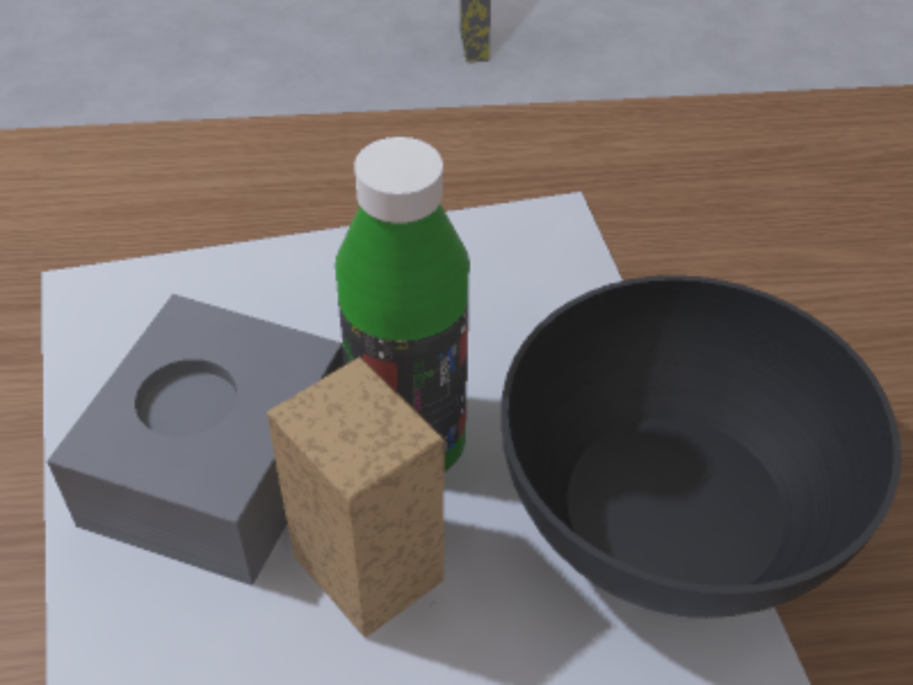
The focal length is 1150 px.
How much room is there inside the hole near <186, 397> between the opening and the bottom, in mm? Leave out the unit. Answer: 8
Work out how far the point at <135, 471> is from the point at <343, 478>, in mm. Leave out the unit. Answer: 105
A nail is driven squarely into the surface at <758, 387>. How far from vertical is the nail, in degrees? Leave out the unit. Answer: 60
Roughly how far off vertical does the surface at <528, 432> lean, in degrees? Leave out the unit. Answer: 25
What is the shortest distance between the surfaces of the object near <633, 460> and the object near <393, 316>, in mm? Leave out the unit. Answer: 19
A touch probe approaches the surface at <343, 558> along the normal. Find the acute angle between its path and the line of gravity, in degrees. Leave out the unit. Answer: 90
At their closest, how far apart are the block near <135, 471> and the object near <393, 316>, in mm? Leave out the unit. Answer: 5
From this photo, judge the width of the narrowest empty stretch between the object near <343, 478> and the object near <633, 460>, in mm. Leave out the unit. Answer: 27
